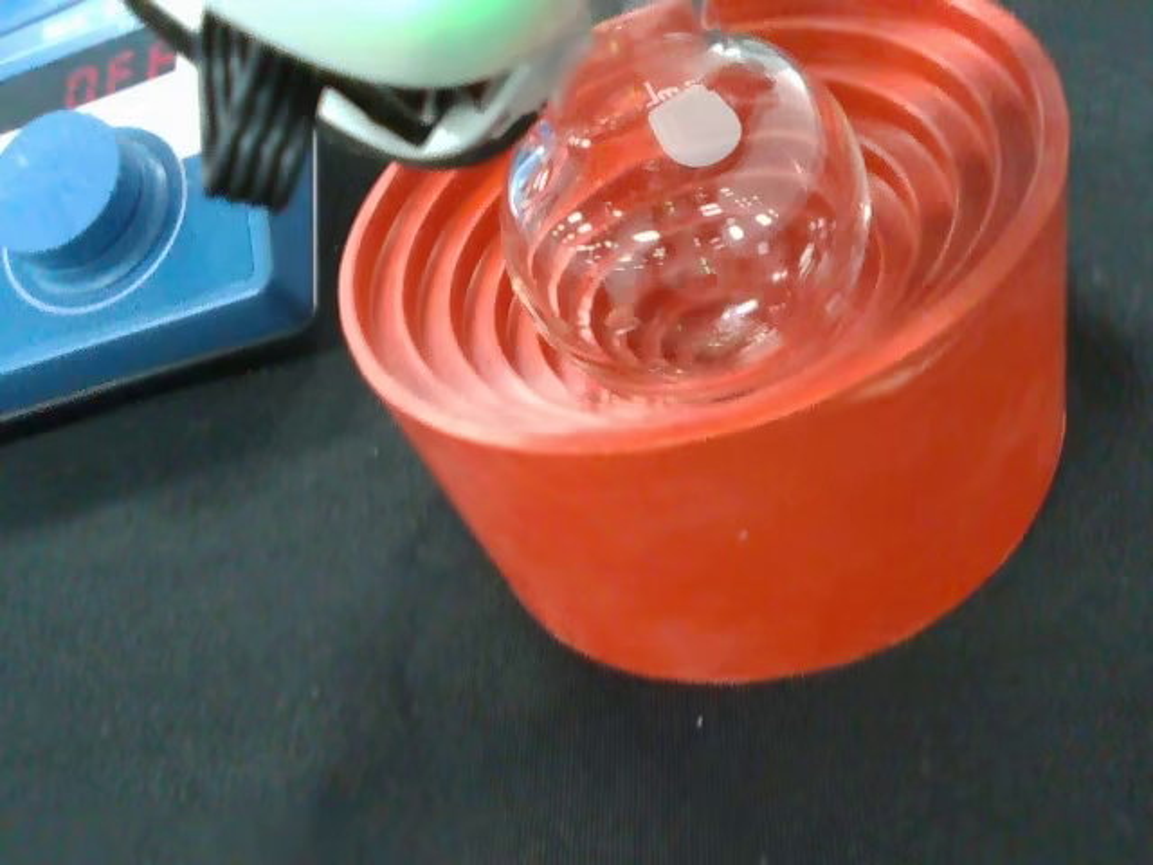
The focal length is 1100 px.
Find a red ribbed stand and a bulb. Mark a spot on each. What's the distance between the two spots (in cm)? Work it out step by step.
Red ribbed stand: pixel (782, 530), depth ≈ 12.5 cm
Bulb: pixel (687, 208), depth ≈ 14.2 cm
Gap across the image ≈ 4.1 cm
Depth gap = 14.2 − 12.5 = 1.7 cm
Distance = √(gap across the image² + depth gap²) = √(4.1² + 1.7²) = 4.4 cm
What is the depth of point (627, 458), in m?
0.114
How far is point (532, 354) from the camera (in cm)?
15.8
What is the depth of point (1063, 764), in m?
0.129
